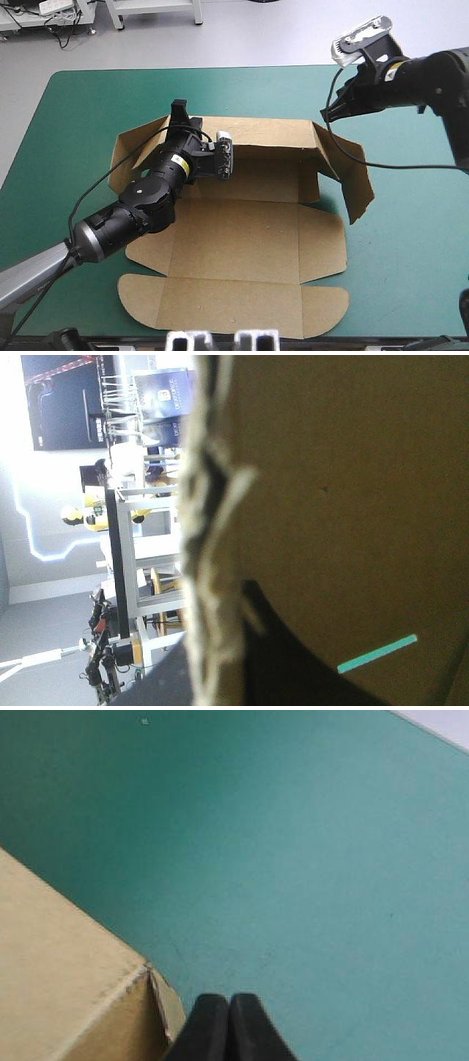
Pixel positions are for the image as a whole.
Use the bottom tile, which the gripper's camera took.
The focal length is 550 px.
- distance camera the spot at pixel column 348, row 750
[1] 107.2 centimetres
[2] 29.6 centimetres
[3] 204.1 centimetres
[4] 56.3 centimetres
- 4
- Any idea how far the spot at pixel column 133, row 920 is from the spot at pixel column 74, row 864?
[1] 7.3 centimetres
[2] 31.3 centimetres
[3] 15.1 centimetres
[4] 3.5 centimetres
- 1
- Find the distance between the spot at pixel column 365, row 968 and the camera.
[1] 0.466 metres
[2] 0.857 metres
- 1
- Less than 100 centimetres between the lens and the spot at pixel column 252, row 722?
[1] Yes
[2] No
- 1
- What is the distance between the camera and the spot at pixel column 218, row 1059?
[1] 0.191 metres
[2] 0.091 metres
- 2
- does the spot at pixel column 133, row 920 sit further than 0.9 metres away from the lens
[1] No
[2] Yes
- 1
